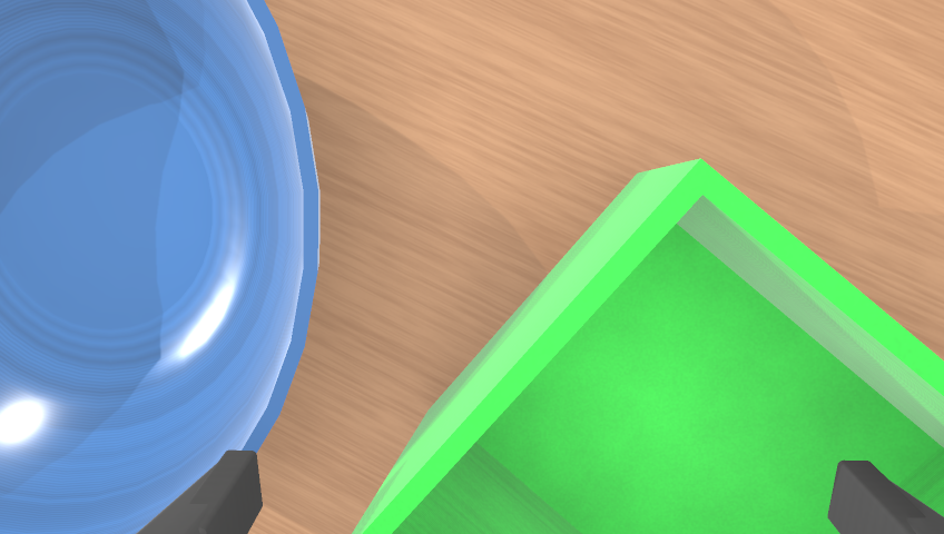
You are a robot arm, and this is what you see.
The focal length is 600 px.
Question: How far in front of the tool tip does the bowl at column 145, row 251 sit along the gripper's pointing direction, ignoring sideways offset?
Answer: 0.067m

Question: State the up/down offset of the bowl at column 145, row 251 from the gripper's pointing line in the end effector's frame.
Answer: up: 0.026m

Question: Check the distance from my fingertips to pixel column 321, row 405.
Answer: 0.085m

